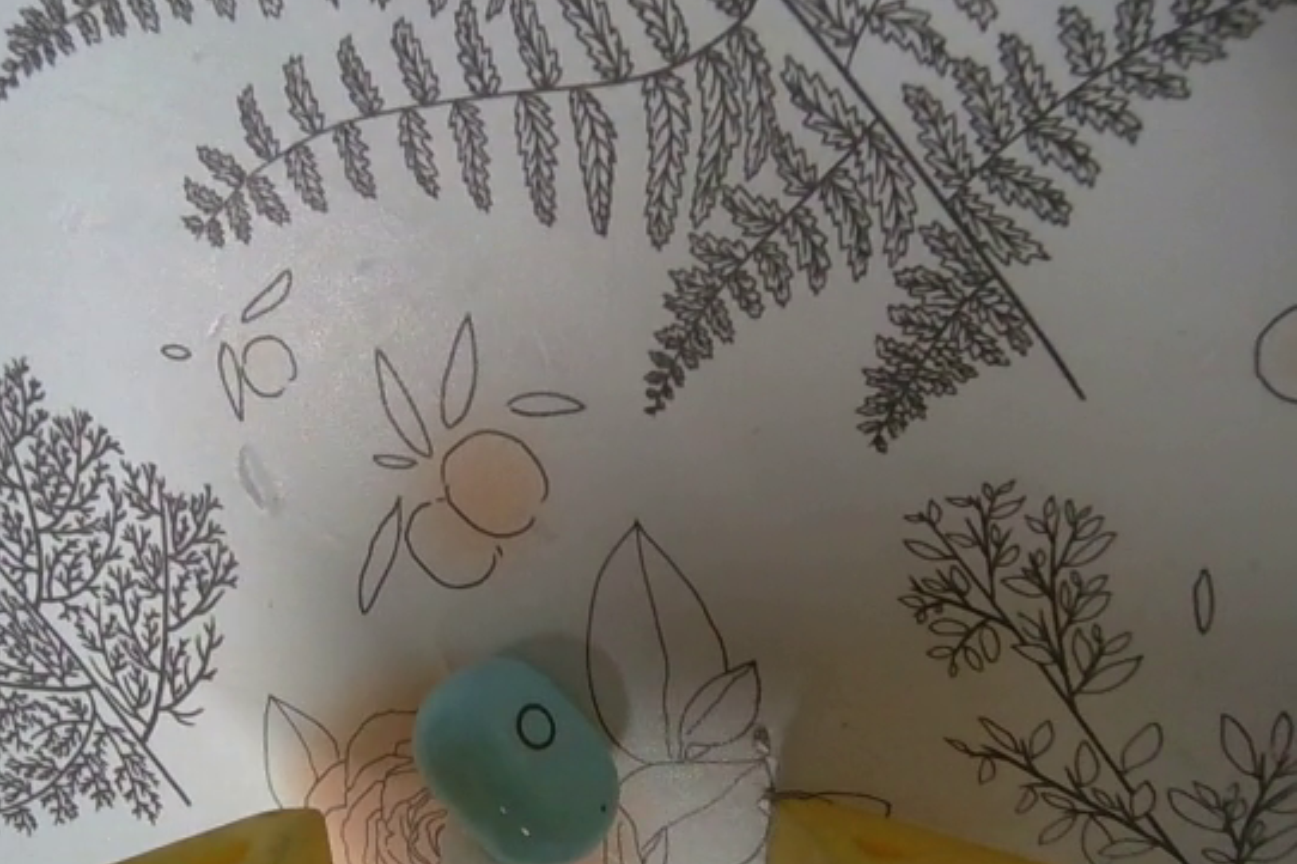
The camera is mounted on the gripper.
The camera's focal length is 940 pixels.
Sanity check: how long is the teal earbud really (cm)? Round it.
around 2 centimetres
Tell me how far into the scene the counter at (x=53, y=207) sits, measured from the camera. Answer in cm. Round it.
around 9 centimetres
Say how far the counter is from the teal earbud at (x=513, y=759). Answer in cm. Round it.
around 7 centimetres
